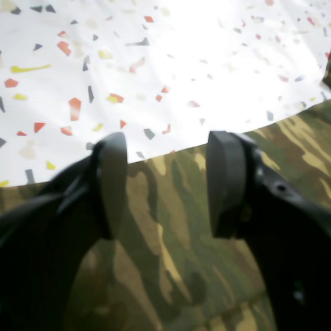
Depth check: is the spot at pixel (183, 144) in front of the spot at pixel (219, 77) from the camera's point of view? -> yes
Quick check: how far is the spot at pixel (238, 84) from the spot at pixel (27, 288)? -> 246 mm
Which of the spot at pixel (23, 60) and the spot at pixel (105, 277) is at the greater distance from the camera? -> the spot at pixel (23, 60)
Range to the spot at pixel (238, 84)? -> 252 mm
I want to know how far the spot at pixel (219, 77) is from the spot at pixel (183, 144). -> 88 mm
